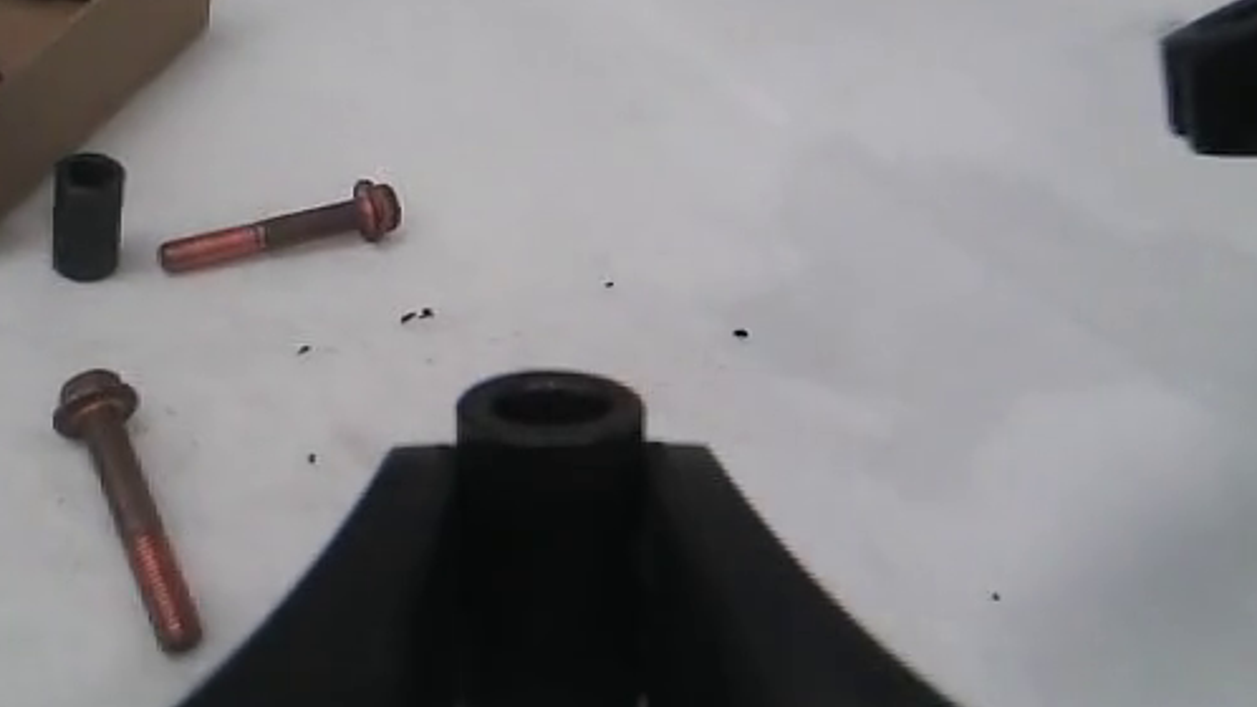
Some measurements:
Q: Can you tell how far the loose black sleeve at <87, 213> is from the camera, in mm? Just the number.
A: 335
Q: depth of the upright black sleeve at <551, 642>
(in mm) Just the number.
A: 104
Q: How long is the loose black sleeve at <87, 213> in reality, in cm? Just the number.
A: 3.6
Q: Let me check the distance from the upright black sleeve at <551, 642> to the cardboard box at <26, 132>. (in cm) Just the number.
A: 29.2
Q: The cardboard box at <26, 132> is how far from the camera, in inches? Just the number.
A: 13.8
